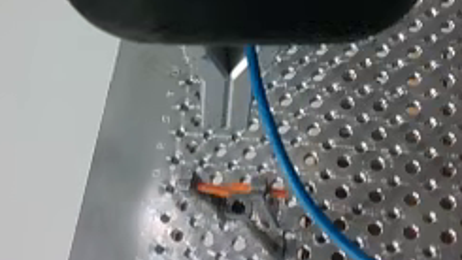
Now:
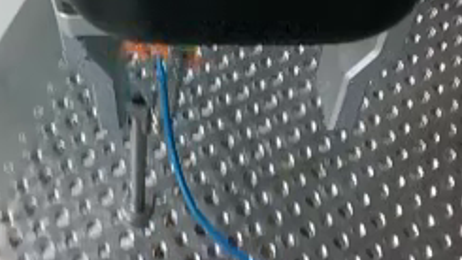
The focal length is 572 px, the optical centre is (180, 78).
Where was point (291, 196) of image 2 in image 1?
[423, 206]
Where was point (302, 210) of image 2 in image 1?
[438, 218]
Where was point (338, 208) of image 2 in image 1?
out of view
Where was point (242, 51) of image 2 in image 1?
[337, 55]
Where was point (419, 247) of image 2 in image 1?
out of view
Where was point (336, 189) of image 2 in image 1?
out of view
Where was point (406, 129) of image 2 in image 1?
out of view
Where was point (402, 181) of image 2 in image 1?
out of view
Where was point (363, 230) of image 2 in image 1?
out of view
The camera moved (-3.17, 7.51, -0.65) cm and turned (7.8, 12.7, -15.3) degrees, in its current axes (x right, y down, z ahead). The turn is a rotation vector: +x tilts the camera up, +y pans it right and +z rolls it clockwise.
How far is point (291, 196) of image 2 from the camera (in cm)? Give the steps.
Same point in image 1: (423, 206)
Lens distortion: small
Without the rotation = (423, 206) rotated by (-7.8, -12.7, 15.3) degrees = (242, 323)
Disparity in y = 323 - 196 = 127 px
Pixels from centre = 323 - 78 = 245 px
Depth = (focal length * move down - pixels from centre * move ahead) / disparity = (572 * 7.51 - 245 * (-0.65)) / 127 = (4295.72 - (-159.25)) / 127 = 4454.97 / 127 = 35.1 cm
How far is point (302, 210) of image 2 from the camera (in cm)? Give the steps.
Same point in image 1: (438, 218)
Lens distortion: small
Without the rotation = (438, 218) rotated by (-7.8, -12.7, 15.3) degrees = (253, 338)
Disparity in y = 338 - 210 = 128 px
Pixels from centre = 338 - 78 = 260 px
Depth = (focal length * move down - pixels from centre * move ahead) / disparity = (572 * 7.51 - 260 * (-0.65)) / 128 = (4295.72 - (-169)) / 128 = 4464.72 / 128 = 34.9 cm
